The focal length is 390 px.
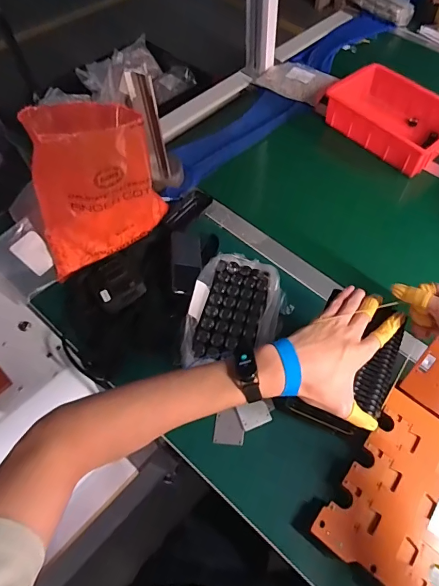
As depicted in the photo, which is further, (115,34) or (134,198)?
(115,34)

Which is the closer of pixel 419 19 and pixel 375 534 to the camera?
pixel 375 534

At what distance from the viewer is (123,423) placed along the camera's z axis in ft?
1.318

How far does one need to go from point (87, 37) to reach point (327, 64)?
1139 millimetres

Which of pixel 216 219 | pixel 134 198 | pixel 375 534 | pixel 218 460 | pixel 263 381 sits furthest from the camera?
pixel 216 219

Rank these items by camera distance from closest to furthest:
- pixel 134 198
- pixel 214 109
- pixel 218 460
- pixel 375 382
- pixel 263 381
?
1. pixel 263 381
2. pixel 375 382
3. pixel 218 460
4. pixel 134 198
5. pixel 214 109

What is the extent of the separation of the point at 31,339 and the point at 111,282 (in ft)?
0.555

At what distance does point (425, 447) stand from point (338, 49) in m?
1.070

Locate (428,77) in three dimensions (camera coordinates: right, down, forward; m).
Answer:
(0.678, -0.696, 1.132)

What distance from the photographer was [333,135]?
3.290ft

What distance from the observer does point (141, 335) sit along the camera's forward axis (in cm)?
65.9

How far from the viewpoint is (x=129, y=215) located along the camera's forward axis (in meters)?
0.723

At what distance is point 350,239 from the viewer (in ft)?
3.567

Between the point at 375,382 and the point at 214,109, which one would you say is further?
the point at 214,109

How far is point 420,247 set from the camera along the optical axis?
949mm

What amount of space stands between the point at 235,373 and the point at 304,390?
76 mm

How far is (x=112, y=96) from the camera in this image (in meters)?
1.205

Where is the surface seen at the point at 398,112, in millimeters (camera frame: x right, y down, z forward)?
(454, -458, 903)

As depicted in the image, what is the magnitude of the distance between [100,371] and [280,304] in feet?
1.011

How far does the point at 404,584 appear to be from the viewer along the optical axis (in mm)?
472

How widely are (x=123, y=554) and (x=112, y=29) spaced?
199.9cm

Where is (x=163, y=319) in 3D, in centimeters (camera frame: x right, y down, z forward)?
(-8.7, 4.1, 67.2)

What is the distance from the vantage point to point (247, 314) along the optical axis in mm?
660
